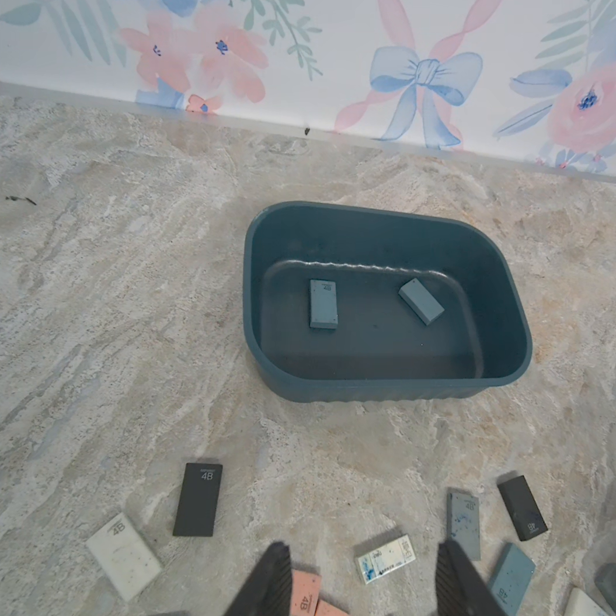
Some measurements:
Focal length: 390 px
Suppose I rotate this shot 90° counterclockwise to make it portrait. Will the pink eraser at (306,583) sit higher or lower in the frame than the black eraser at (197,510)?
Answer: Higher
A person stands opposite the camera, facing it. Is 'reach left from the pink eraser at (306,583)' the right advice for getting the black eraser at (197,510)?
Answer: No
